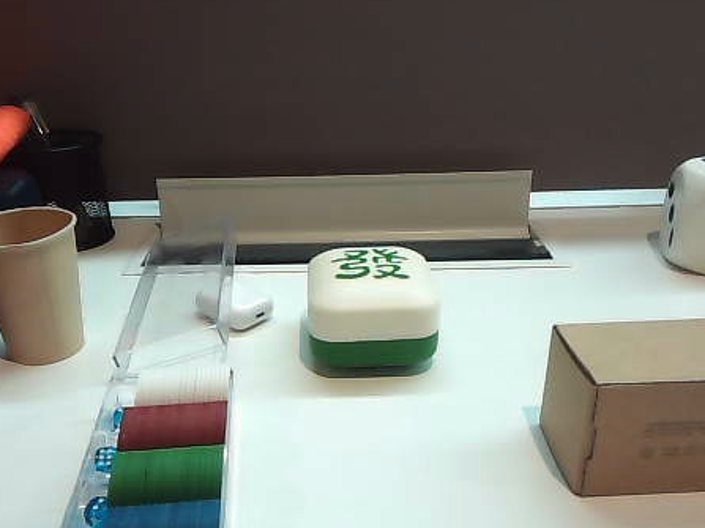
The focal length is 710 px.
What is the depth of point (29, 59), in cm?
69.1
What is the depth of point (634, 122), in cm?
70.2
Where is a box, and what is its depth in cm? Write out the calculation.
Position in the image: (691, 404)
Edge pixels: (672, 320), (678, 490)
Span in pixels = √((678 − 672)² + (490 − 320)²) = 170 px
Real span ≈ 9.0 cm
Distance = focal length × real span / span in pixels = 710 × 9.0 / 170 = 37.6 cm
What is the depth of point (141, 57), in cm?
68.7
